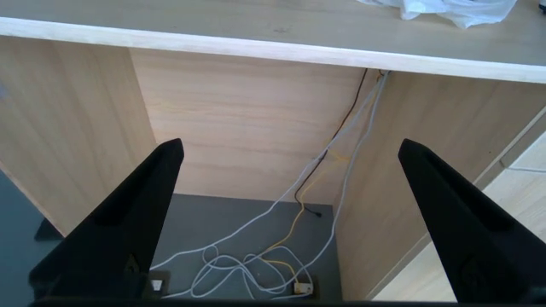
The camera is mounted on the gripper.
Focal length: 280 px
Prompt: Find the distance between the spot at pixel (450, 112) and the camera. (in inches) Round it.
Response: Approximately 21 in.

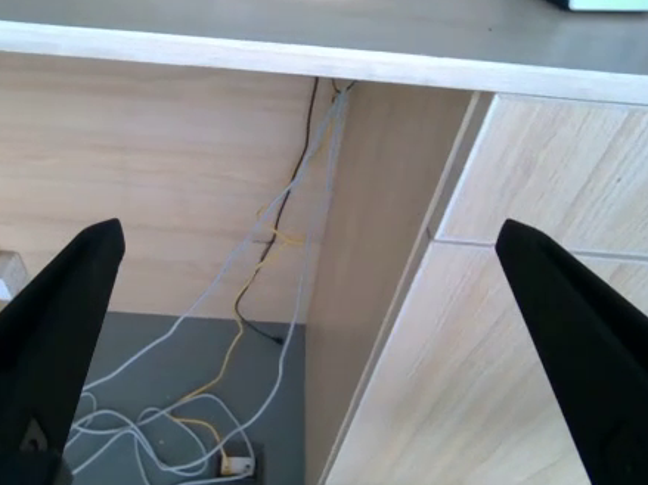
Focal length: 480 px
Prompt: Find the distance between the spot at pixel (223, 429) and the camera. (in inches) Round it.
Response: Approximately 41 in.

